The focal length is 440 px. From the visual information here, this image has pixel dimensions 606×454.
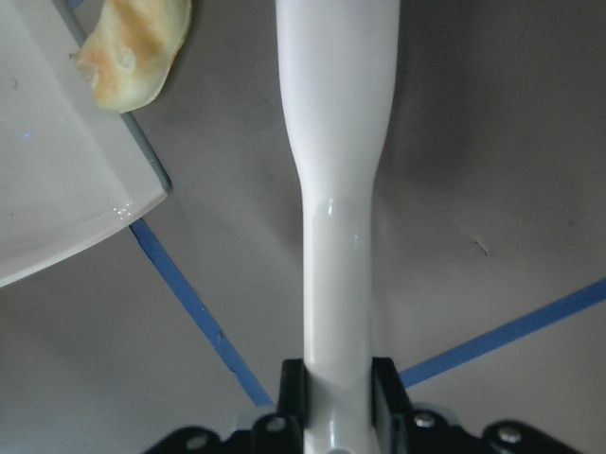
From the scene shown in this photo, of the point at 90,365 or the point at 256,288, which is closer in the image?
the point at 256,288

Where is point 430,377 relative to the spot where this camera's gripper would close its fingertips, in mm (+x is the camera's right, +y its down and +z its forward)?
(49, 16, 55)

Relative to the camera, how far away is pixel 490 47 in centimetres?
17.3

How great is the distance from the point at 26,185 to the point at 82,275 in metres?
0.051

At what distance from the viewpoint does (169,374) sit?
0.234 meters

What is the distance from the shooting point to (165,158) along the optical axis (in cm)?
20.1

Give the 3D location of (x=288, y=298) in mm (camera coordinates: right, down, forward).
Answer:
(-10, 36, 213)

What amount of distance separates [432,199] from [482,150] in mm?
29

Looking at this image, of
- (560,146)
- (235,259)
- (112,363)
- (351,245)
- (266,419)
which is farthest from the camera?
(112,363)

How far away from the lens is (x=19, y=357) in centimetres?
24.3

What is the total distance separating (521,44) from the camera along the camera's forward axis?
17.2 cm

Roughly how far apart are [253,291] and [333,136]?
10.3 centimetres

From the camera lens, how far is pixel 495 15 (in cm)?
17.0

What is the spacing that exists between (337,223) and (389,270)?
7.1cm

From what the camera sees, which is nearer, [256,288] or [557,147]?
[557,147]

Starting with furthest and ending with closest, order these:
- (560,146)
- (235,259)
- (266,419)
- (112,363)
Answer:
1. (112,363)
2. (235,259)
3. (560,146)
4. (266,419)

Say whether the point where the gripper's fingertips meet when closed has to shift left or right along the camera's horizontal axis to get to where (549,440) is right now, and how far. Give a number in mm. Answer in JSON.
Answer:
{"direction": "right", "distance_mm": 47}

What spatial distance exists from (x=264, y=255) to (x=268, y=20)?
0.103 meters

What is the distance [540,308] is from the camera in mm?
199

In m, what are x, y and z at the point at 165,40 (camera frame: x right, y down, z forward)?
(-0.058, -0.075, 0.177)

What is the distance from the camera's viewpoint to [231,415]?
9.29 inches

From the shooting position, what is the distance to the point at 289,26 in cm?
14.3

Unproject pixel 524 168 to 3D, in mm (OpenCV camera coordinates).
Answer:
(91, -23, 184)

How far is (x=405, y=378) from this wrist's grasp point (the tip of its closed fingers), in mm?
70

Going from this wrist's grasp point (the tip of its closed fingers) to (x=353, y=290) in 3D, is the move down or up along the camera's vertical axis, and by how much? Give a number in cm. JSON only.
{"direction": "up", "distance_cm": 3.8}

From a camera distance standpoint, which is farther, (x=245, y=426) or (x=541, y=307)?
(x=245, y=426)

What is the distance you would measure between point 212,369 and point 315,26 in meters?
0.174
